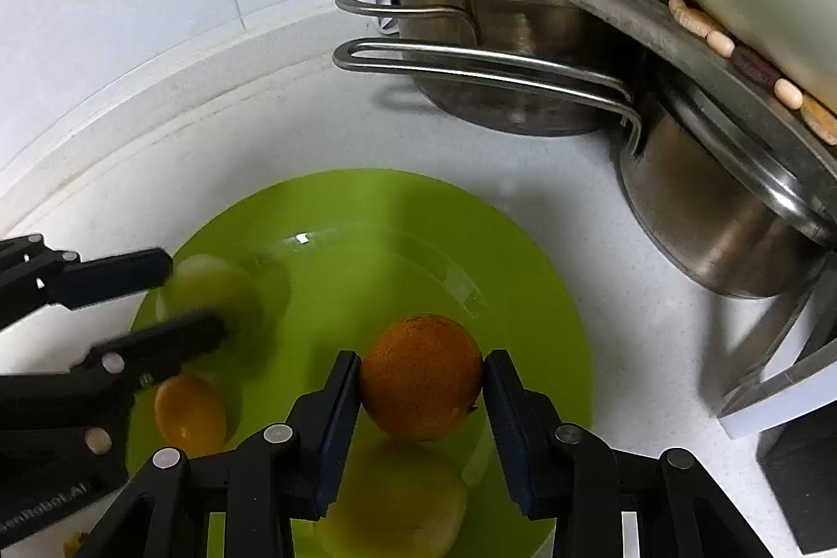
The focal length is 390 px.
If this photo is mirrored horizontally, which side of the orange at (421, 377) will the green apple be on, left or right? right
Which way, leftward or rightward in the camera's view, must the orange at (421, 377) be slid to knock into the green apple? leftward
Suppose you tipped the photo onto its side so its top edge faced right. Which of the green apple or the orange at (421, 377) would sit nearer the right edge? the green apple
After exchanging the positions of the green apple and the yellow-green fruit at (392, 509), would the camera see the yellow-green fruit at (392, 509) as the more distant of the two? yes
